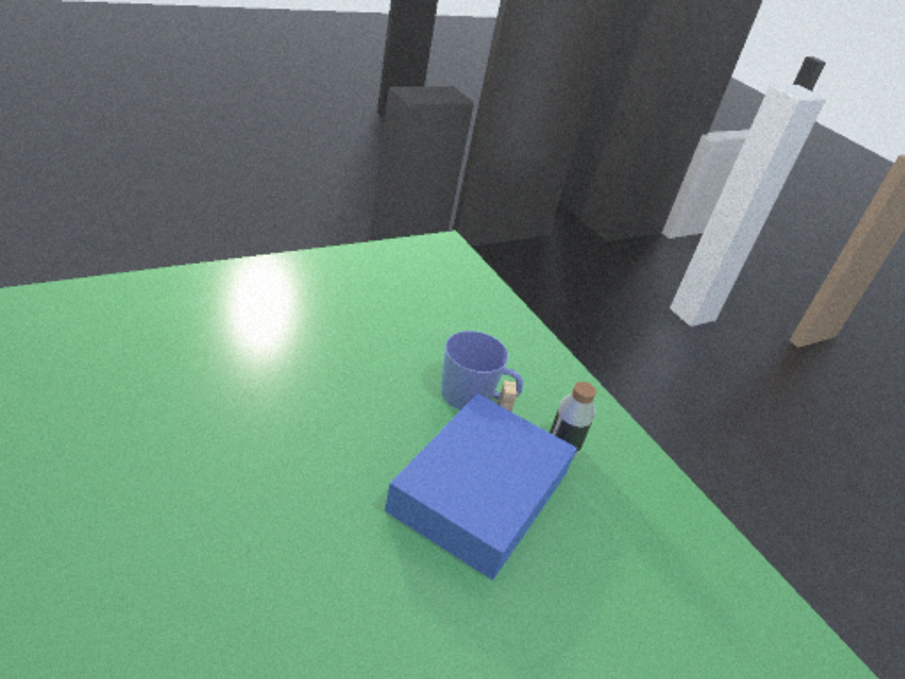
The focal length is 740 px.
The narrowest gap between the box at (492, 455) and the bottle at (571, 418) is 1.9 cm.
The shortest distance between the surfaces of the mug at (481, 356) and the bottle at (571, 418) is 6.2 cm.
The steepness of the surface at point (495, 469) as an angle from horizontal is 0°.
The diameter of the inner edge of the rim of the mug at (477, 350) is 8.9 cm.
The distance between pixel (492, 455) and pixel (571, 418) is 12.4 cm.
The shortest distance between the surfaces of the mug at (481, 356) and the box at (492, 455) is 1.2 cm.
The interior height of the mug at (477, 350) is 7.8 cm.
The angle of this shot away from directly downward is 53°.
